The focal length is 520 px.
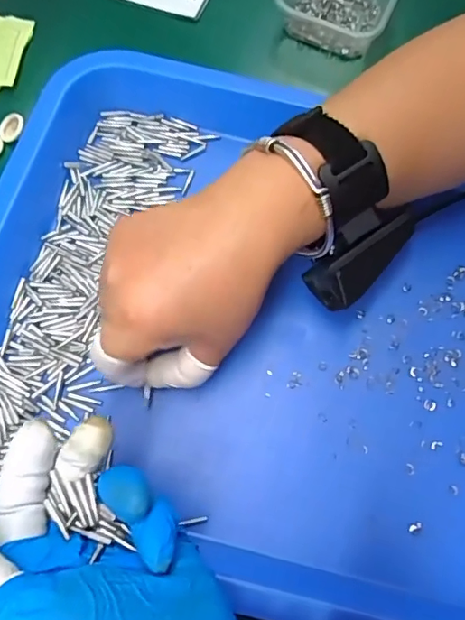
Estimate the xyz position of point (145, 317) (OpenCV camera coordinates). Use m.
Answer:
(-0.037, 0.005, 0.235)

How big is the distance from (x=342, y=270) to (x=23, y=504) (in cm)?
18.8

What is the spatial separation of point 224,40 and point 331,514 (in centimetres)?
35.0

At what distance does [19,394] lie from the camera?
30.0 centimetres

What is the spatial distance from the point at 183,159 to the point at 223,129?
1.39 inches

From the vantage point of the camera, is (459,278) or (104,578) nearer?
(104,578)

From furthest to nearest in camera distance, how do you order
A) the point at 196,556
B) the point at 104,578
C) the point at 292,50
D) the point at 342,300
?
the point at 292,50, the point at 342,300, the point at 196,556, the point at 104,578

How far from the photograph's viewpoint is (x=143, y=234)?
25.4cm

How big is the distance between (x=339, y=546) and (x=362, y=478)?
0.038 m

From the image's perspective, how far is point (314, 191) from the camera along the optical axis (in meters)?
0.245

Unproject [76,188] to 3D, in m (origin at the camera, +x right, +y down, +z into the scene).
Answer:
(-0.099, -0.076, 0.348)

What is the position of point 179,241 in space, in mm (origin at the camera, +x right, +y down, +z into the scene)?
(-23, -30, 246)

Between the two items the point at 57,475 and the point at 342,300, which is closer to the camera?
the point at 57,475

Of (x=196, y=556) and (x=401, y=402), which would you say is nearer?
(x=196, y=556)

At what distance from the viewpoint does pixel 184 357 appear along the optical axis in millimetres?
274

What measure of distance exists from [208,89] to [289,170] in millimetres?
132

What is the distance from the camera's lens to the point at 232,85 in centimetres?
34.5

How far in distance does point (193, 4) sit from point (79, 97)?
133mm

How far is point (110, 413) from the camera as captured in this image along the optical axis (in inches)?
11.76

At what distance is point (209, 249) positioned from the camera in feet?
0.798

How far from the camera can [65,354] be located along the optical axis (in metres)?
0.307

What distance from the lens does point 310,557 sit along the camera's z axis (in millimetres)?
269

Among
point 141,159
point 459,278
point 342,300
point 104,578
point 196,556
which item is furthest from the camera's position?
point 141,159
